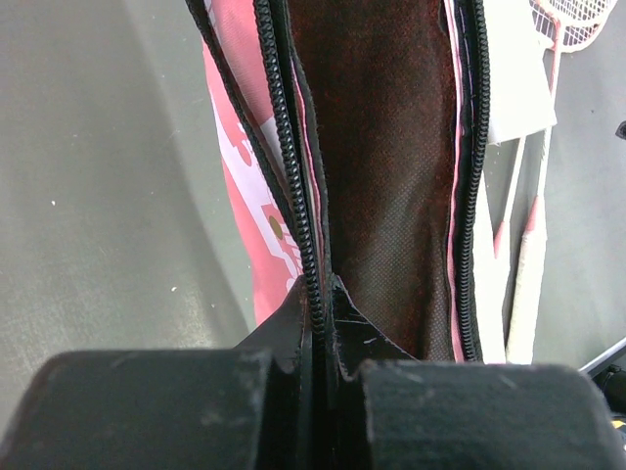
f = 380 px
The point at 549,37 sits 17.5 inches from the camera.
The estimated depth of the point at 20,397 from the camera is 10.7 inches.
Seen from the camera, the point at 112,327 lies at a depth of 11.5 inches.
The depth of the point at 398,254 is 7.1 inches.
